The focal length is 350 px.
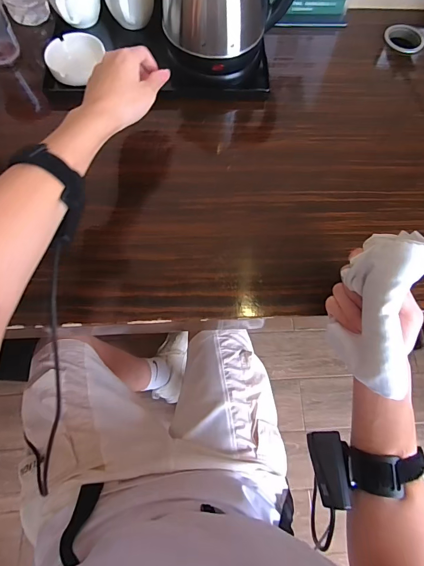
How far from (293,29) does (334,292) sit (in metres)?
0.515

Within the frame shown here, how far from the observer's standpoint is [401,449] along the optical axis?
357 mm

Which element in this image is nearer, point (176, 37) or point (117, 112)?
point (117, 112)

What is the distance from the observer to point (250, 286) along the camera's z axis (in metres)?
0.417

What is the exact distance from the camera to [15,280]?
28.8 cm

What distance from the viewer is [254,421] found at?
1.989 feet

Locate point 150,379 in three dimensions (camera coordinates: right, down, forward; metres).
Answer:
(-0.162, 0.254, 0.981)

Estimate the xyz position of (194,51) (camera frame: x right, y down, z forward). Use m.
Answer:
(-0.024, -0.339, 0.477)

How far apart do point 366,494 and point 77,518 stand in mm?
373

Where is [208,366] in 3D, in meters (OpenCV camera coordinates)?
(-0.004, 0.146, 0.646)

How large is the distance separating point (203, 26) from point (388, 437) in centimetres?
54.9

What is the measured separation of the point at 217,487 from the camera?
1.735 feet

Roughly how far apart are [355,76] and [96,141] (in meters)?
0.593

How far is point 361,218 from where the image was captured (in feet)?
1.457

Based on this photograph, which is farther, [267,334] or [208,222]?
[267,334]

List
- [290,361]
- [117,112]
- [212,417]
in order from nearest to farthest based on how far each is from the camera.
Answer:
1. [117,112]
2. [212,417]
3. [290,361]

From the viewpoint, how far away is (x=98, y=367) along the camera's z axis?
2.269 feet

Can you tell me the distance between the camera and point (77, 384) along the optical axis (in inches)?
25.40

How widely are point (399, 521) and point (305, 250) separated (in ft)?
0.937

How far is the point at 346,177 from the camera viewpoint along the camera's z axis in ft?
1.506

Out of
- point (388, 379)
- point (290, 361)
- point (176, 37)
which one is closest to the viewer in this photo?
point (388, 379)

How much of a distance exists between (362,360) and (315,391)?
0.849 metres

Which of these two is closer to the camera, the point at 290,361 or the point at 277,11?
the point at 277,11
